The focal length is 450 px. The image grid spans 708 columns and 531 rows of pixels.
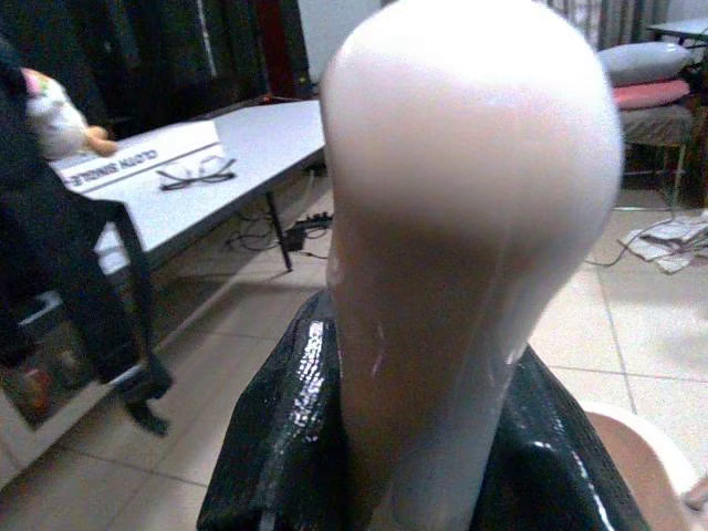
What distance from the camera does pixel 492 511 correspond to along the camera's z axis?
0.055 meters

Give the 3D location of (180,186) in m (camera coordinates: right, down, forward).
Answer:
(-0.288, -0.130, 0.737)

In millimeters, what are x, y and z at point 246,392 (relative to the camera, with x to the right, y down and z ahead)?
(-16, 18, 65)

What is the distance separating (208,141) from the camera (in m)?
0.961

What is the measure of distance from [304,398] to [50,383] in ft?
3.884

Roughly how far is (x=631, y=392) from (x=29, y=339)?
3.456 ft

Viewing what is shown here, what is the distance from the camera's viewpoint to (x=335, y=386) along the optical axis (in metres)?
0.062

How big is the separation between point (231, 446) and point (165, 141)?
966 millimetres

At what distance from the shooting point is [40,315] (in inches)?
15.22

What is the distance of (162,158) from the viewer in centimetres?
88.4

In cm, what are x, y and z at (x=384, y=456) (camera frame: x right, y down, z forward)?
(0.4, 2.5, 5.9)

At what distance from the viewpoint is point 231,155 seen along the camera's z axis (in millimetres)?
868

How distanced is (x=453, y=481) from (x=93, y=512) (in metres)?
1.099

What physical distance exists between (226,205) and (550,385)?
2.023 ft

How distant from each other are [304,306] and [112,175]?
0.863m

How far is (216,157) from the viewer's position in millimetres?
868

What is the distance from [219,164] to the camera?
2.696 feet

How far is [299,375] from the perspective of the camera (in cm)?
6.1
